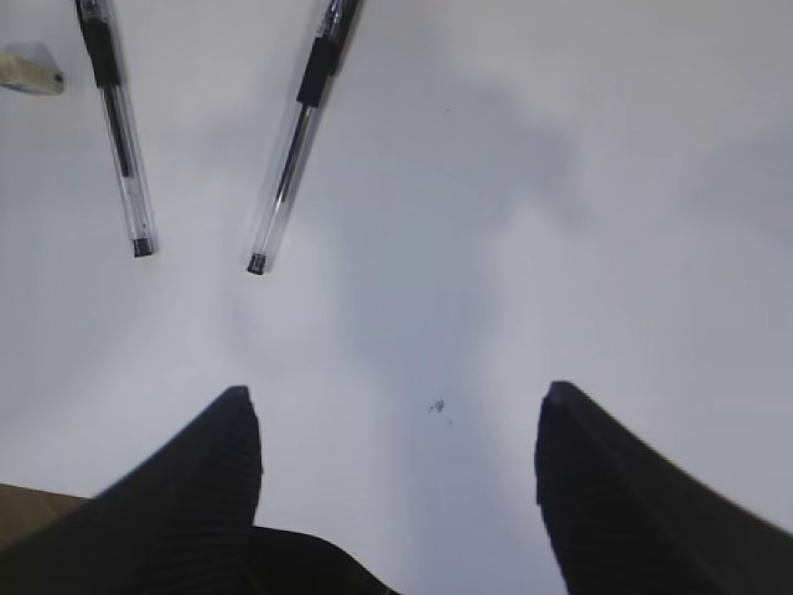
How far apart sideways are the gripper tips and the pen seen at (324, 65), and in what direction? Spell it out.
left: twenty-seven millimetres
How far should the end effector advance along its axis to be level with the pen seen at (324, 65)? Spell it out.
one hundred ninety millimetres
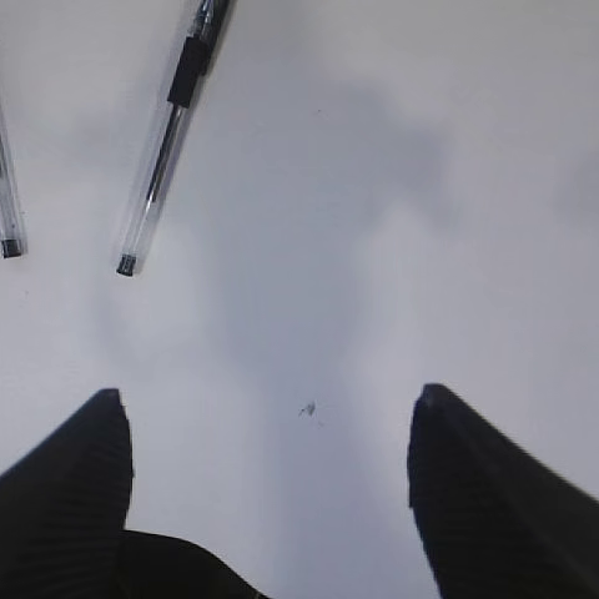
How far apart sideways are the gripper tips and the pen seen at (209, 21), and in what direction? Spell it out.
left: twenty-one millimetres
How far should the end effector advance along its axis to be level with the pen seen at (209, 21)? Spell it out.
one hundred ninety-six millimetres
